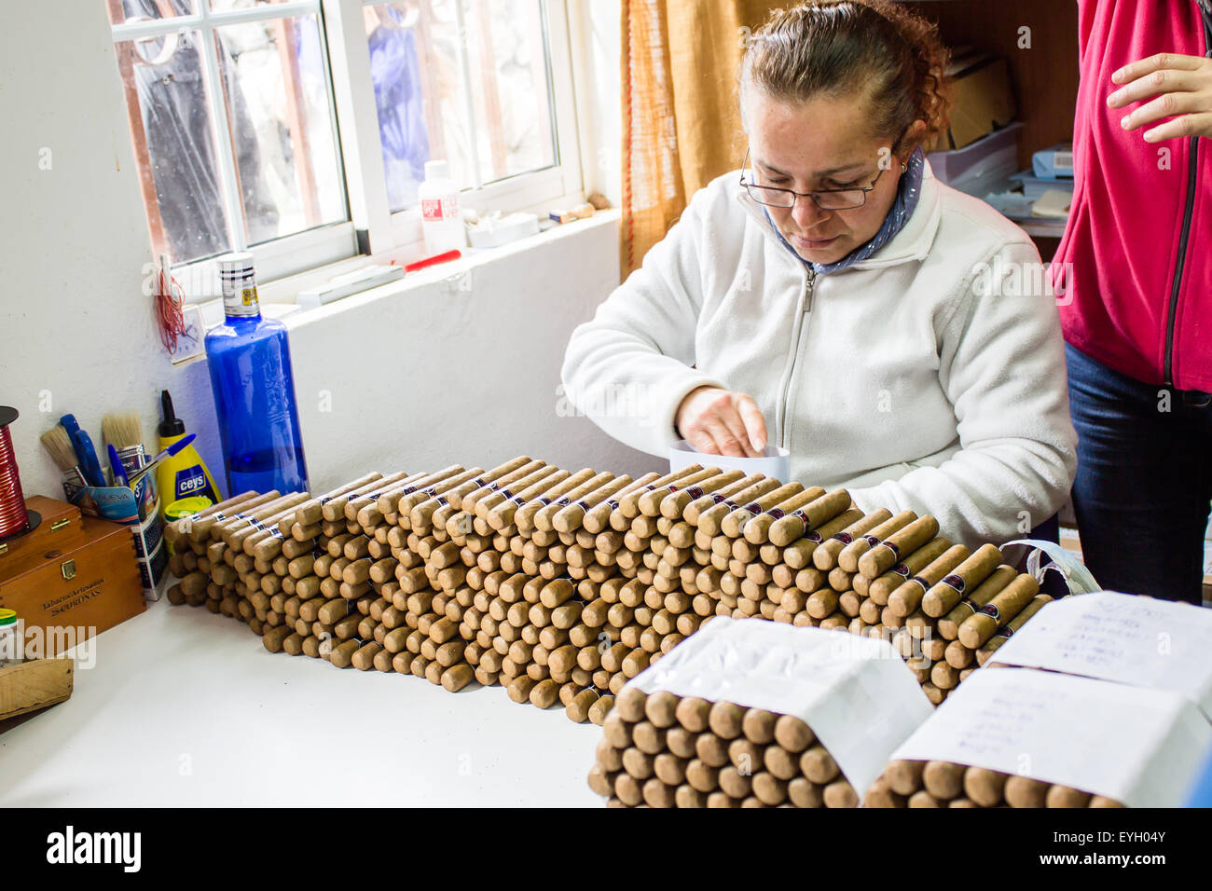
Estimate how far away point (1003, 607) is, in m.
1.158
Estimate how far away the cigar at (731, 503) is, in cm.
128.3
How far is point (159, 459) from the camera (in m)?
1.698
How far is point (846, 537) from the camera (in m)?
1.251
